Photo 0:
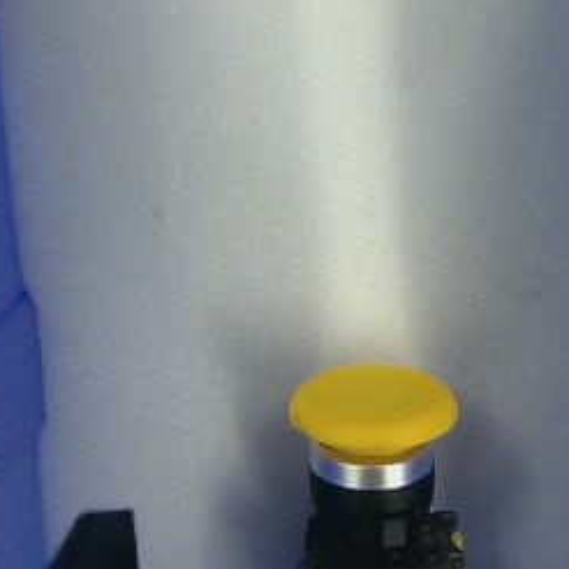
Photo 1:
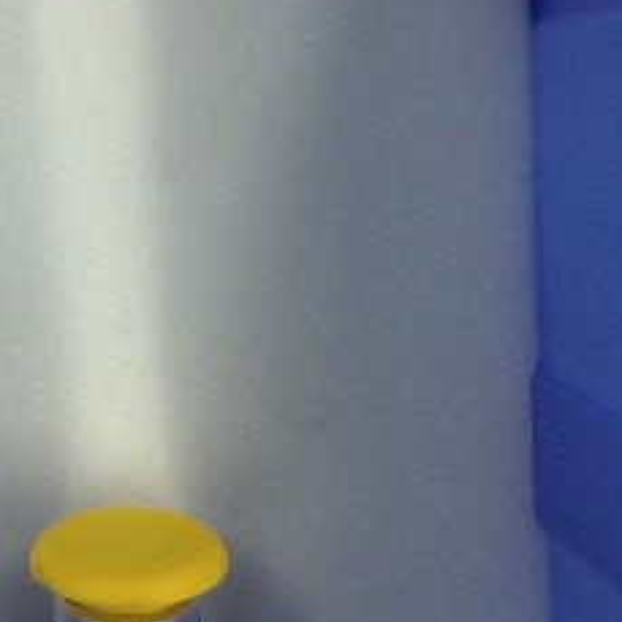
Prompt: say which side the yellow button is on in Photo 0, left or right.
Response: right

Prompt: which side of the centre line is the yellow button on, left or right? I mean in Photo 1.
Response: left

